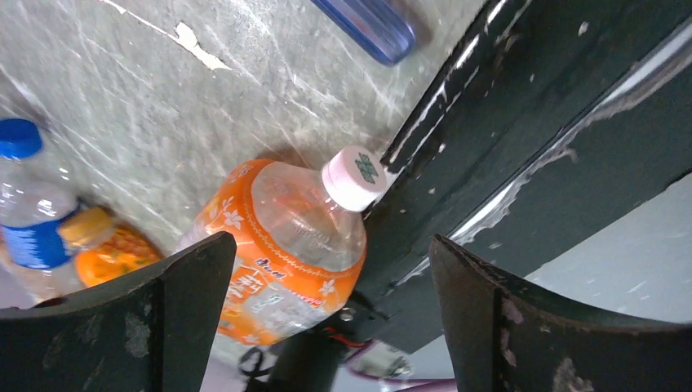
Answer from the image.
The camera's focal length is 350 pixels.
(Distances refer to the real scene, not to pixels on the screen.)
Between the spot at (387, 315) and the spot at (81, 246), the distance is twenty-nine centimetres.
The camera sees the spot at (81, 246) at a depth of thirty-three centimetres.
The estimated depth of the spot at (257, 56) from the camera is nineteen centimetres.
The direct distance between the spot at (645, 289) and the spot at (84, 229) works out to forty-four centimetres.
Of the spot at (237, 186) and the spot at (387, 315), nearest the camera position is the spot at (237, 186).
Measured from the camera, the closer of the spot at (645, 289) and the spot at (84, 229) is the spot at (645, 289).
The spot at (559, 224) has a depth from the camera of nineteen centimetres.
